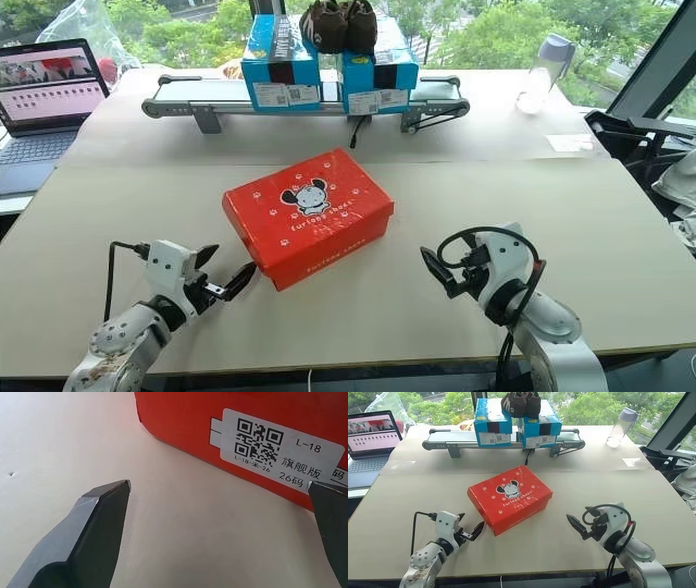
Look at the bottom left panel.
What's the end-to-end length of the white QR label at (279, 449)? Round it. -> Somewhere around 5 centimeters.
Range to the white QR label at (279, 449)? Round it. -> The depth is 11 centimeters.
